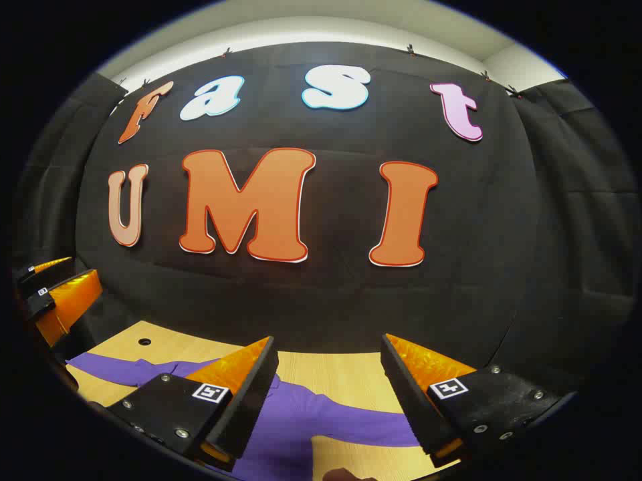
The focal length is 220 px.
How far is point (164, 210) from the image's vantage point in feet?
1.575

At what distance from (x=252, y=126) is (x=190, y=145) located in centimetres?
18.5

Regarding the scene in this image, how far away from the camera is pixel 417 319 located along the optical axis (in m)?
0.598

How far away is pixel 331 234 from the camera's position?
20.09 inches

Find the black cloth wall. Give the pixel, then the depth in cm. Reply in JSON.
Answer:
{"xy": [329, 301], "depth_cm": 56.6}

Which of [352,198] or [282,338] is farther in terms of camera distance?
[282,338]

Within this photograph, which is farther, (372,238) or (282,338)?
(282,338)

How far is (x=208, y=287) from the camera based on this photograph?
0.544m

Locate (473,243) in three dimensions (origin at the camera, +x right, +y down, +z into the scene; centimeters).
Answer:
(45.5, 0.6, 52.7)

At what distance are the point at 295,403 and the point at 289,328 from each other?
267 millimetres

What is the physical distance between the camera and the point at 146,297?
556 millimetres

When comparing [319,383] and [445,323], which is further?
[445,323]

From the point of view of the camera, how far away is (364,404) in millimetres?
376

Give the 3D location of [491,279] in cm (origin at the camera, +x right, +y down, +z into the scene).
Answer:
(58.0, 14.5, 54.8)

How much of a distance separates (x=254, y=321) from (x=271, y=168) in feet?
1.606

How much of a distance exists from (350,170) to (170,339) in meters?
0.851

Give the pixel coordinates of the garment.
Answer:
[289,417]

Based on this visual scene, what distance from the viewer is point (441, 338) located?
617 millimetres

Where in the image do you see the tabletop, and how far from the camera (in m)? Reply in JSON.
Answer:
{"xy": [336, 374], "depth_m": 0.515}

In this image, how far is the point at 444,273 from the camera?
55.1cm
